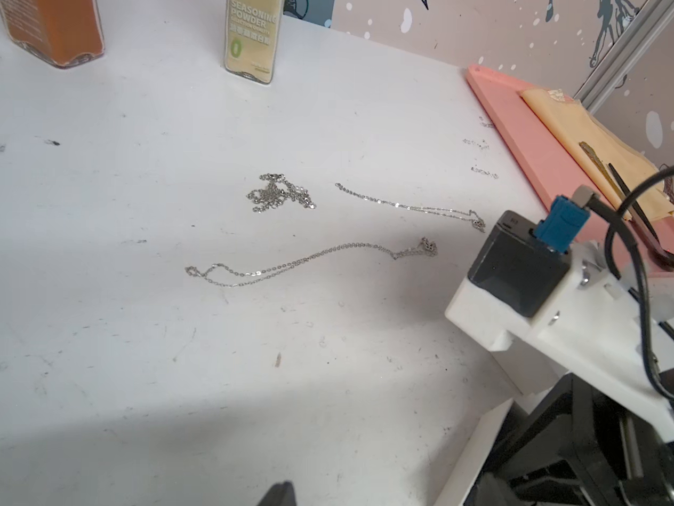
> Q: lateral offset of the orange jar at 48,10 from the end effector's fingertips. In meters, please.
0.22 left
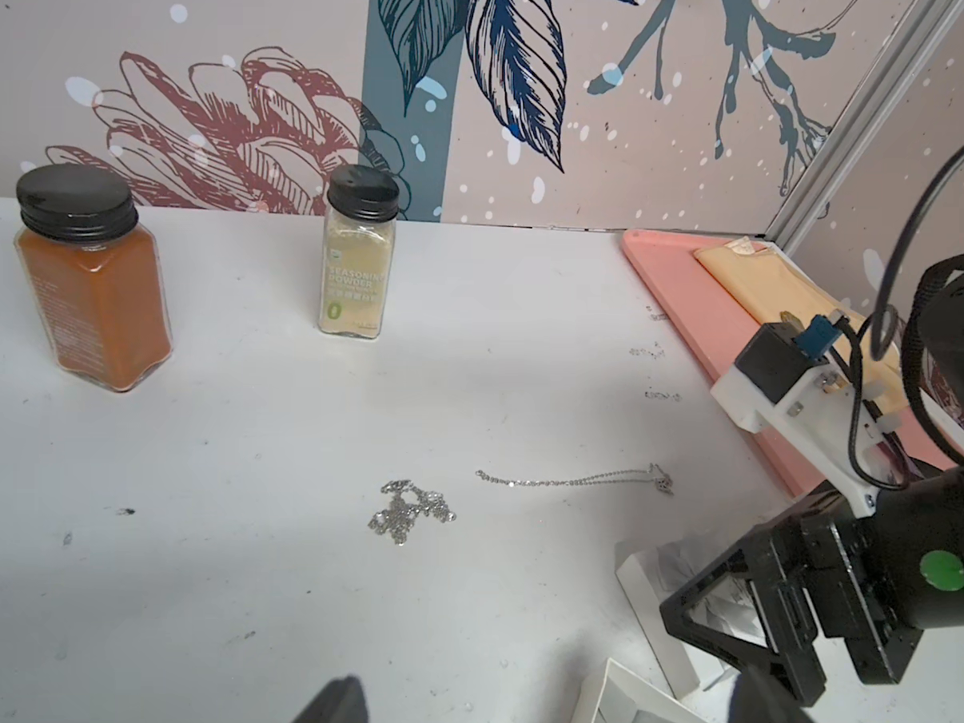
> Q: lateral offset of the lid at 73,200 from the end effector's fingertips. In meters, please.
0.22 left
